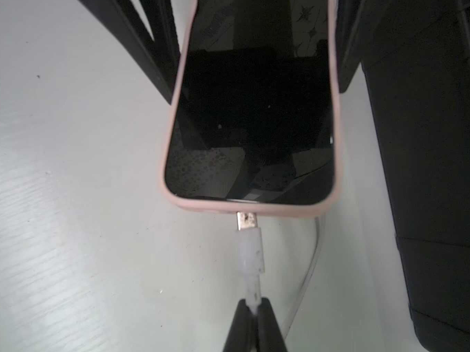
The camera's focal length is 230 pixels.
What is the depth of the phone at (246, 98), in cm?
9.5
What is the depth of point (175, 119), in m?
0.10
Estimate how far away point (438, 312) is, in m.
0.21
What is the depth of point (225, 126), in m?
0.09
